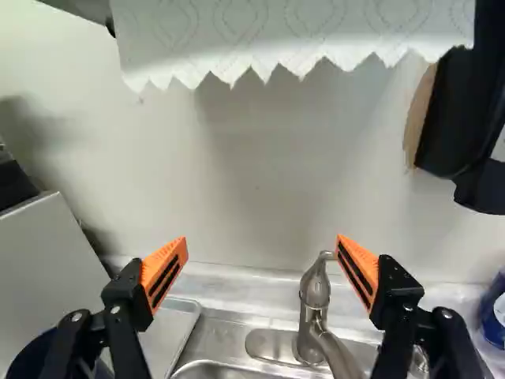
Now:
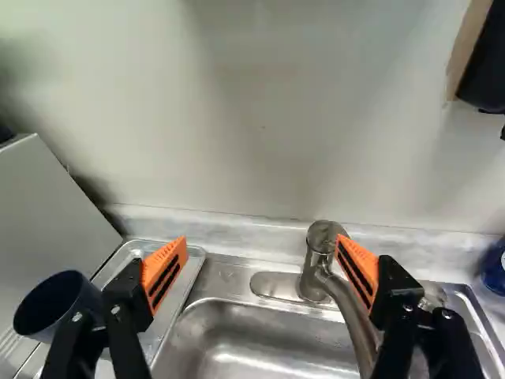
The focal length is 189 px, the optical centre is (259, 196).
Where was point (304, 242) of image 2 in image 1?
[297, 296]
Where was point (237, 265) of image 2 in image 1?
[233, 322]
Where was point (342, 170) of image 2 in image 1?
[329, 224]
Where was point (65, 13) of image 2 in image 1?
[101, 101]
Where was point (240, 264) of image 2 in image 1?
[235, 320]
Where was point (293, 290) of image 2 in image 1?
[289, 350]
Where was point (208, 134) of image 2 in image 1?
[210, 193]
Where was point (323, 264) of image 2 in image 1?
[317, 320]
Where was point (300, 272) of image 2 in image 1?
[296, 329]
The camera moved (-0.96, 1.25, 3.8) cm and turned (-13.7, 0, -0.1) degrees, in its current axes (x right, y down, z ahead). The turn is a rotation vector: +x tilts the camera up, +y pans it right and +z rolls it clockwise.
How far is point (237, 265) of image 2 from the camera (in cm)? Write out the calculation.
Match in image 1: (233, 322)
Lens distortion: small
With the camera's turn undone = (233, 322) rotated by (13.7, 0, 0.1) degrees = (236, 265)
Disparity in x = 236 − 237 = -1 px, too small to triangulate
Estimated depth ≈ 44.8 cm
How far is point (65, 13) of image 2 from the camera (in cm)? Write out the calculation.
Match in image 1: (101, 101)
Lens distortion: too large to triangulate
Estimated depth ≈ 24.8 cm
